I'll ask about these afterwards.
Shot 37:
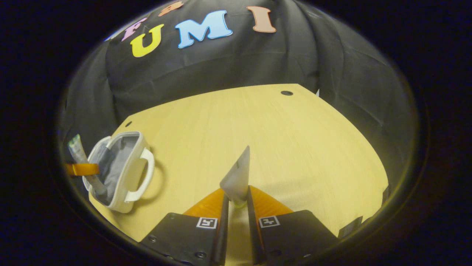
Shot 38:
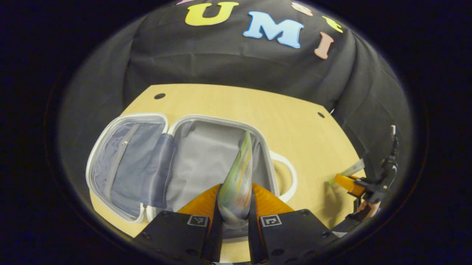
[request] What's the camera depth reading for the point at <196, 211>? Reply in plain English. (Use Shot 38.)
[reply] Approximately 2.8 in.
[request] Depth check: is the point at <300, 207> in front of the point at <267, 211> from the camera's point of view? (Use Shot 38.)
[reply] No.
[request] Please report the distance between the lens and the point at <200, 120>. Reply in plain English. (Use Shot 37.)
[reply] It's 14.5 in away.
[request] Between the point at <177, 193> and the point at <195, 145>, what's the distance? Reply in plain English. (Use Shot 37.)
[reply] Roughly 5.6 in.
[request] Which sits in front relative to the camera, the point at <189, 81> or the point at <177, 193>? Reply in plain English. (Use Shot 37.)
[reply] Going with the point at <177, 193>.
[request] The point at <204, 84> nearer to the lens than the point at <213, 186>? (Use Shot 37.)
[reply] No.
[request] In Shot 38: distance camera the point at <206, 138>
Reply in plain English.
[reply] Depth: 11.9 in.
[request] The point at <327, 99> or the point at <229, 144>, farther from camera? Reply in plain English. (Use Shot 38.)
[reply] The point at <327, 99> is the farther one.
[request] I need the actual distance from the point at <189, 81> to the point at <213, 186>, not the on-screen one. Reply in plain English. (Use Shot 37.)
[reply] Estimated: 27.0 in.
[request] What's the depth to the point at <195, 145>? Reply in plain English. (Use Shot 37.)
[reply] Close to 11.3 in.
